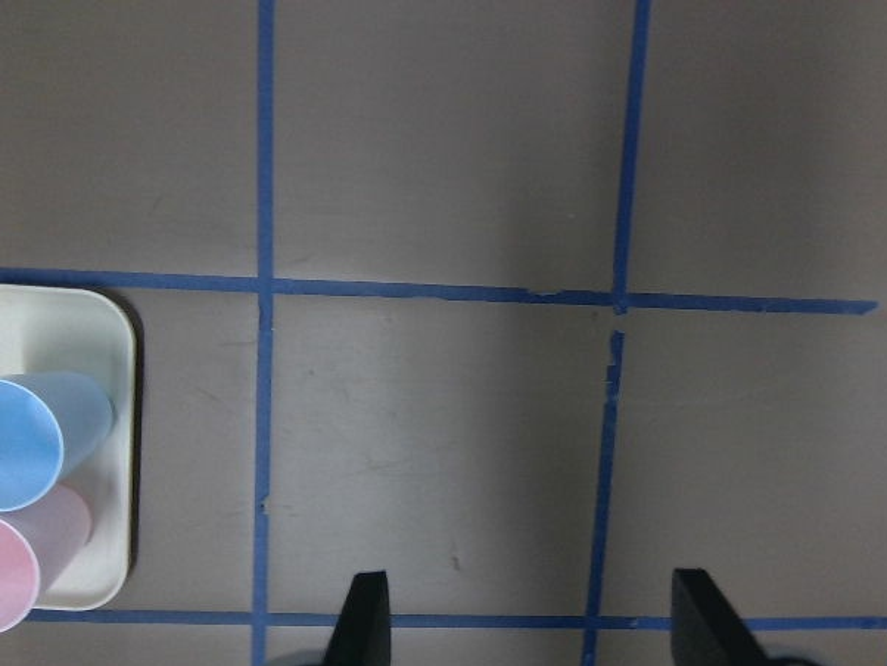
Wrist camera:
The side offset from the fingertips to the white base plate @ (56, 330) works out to 28.9 centimetres left.
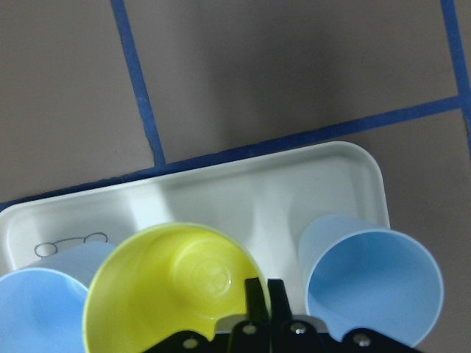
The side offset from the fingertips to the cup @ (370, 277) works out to 8.1 centimetres right.
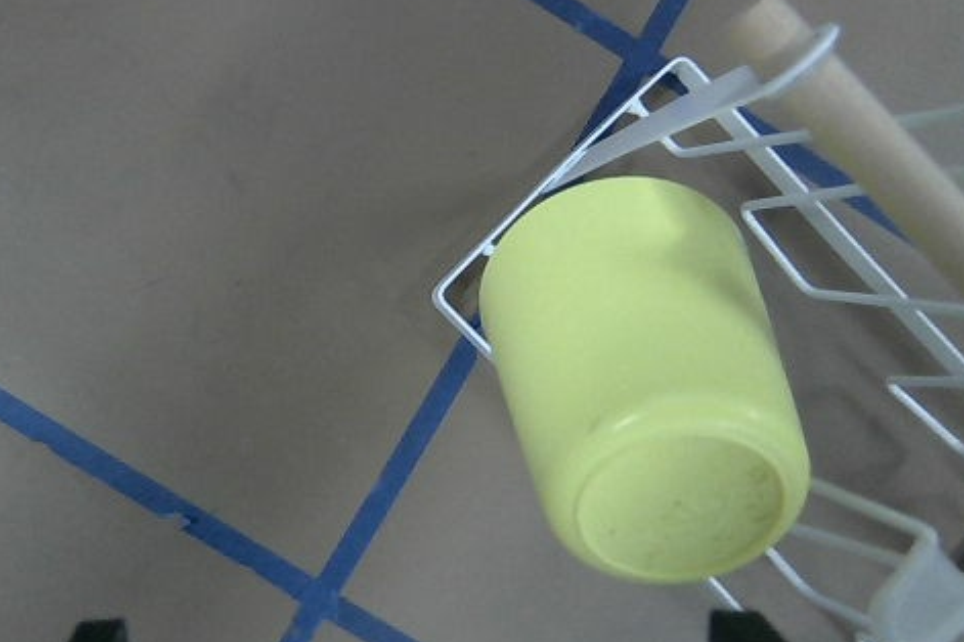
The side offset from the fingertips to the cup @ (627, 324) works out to 5.3 centimetres right.
